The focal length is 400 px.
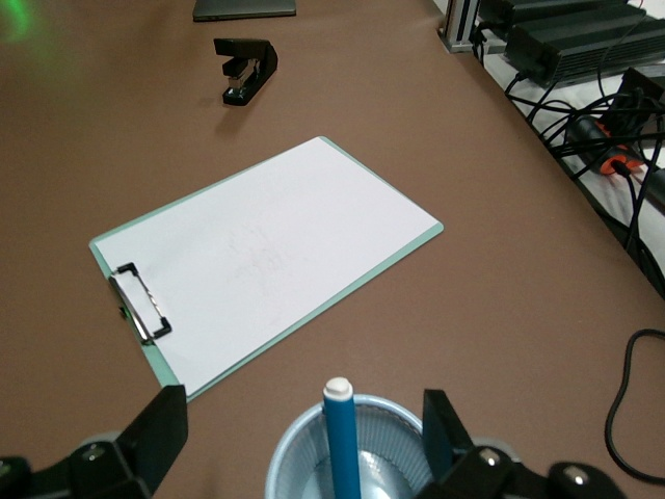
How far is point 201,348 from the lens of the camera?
1.106 ft

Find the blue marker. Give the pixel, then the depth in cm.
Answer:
[340, 442], 19.9 cm

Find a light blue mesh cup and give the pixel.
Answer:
(301, 452)

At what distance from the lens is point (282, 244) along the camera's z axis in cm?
41.4

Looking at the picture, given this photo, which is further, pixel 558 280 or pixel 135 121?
pixel 135 121

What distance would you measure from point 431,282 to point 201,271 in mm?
223

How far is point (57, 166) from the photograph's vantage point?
507 millimetres

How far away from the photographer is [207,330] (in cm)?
34.9

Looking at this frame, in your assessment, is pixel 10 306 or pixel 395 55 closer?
pixel 10 306

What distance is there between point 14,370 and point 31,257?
130 millimetres

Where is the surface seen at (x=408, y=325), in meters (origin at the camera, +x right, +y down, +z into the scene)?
(0.065, 0.066, 0.354)

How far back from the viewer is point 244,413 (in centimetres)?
30.6

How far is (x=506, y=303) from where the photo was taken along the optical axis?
1.207ft

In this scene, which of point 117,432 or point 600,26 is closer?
point 117,432

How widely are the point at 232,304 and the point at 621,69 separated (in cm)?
72.4

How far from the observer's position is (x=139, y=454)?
114mm

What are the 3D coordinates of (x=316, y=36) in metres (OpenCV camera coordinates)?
(-0.036, -0.405, 0.756)

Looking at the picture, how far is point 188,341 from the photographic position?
0.342m

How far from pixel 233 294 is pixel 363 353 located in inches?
5.21
